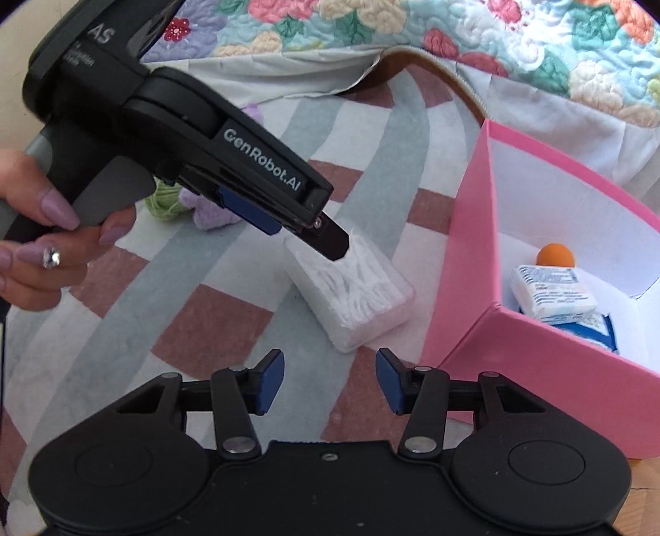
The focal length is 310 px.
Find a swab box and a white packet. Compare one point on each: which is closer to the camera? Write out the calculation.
Swab box: pixel (354, 297), depth ≈ 19.5 cm
White packet: pixel (553, 292), depth ≈ 17.5 cm
Comparison: 17.5 < 19.5
Closer to the camera: white packet
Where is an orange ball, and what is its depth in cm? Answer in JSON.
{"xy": [553, 256], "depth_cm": 21.6}
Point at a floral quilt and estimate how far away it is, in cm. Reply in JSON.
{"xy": [412, 29], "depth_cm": 24.6}
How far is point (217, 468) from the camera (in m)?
0.050
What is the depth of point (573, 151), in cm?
23.1
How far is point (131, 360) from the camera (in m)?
0.183
